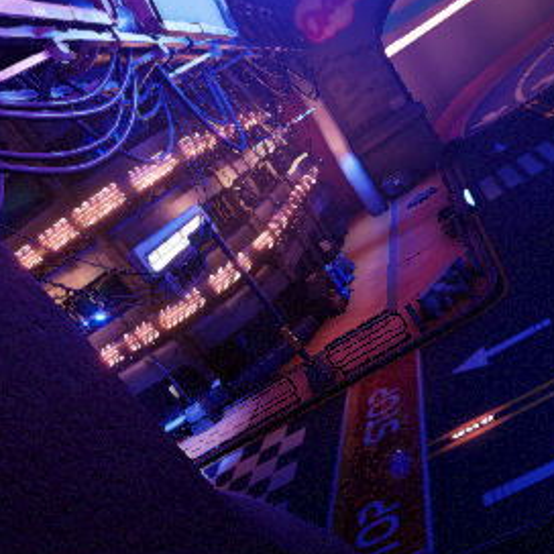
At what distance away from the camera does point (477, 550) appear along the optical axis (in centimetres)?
880

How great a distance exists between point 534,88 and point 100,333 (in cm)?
3695

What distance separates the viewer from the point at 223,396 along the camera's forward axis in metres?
26.4

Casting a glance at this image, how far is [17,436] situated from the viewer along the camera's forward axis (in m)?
3.56

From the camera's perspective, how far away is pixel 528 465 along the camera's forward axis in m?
11.9

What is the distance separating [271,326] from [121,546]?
23.6m

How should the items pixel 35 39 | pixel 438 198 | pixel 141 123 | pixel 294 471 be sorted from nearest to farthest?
pixel 35 39
pixel 294 471
pixel 141 123
pixel 438 198

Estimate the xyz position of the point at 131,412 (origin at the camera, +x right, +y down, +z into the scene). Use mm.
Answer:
(-940, 916, 4433)

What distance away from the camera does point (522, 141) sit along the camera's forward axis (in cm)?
3523

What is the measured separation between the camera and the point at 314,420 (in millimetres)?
20285

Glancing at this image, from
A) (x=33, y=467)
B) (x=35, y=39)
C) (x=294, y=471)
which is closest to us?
(x=33, y=467)

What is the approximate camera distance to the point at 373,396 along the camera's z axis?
19.0m

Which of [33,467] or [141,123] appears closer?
[33,467]

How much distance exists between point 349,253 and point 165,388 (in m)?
14.3

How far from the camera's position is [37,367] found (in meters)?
3.97

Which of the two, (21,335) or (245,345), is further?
(245,345)

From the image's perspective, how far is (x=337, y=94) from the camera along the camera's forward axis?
43190 mm

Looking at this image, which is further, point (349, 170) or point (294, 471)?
point (349, 170)

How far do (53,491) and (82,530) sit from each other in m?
0.26

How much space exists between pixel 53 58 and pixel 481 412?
439 inches

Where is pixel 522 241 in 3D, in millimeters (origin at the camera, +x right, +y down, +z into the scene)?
(8743, -1218, 22259)

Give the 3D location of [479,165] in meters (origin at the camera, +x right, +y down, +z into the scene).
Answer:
(11.73, -6.26, 36.57)

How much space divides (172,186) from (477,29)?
53.0 meters
